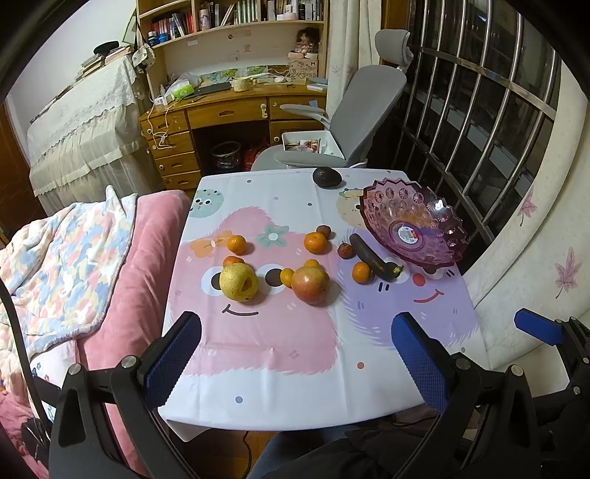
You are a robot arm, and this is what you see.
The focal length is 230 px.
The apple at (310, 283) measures 6.5 cm across.
